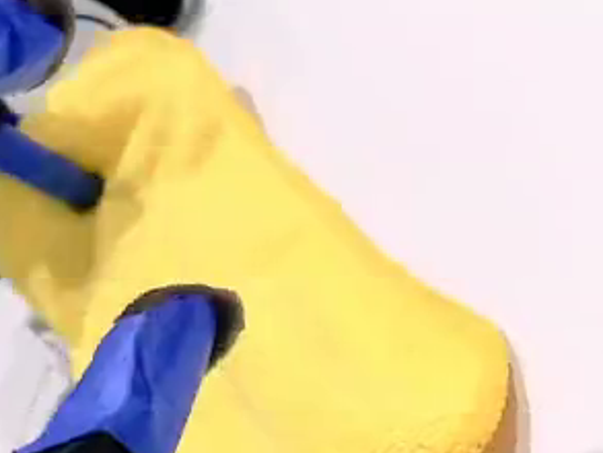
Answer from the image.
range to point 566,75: 210 mm.
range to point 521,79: 224 mm.
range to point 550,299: 185 mm.
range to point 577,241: 185 mm.
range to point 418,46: 276 mm.
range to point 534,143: 210 mm.
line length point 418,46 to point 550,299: 115 mm.
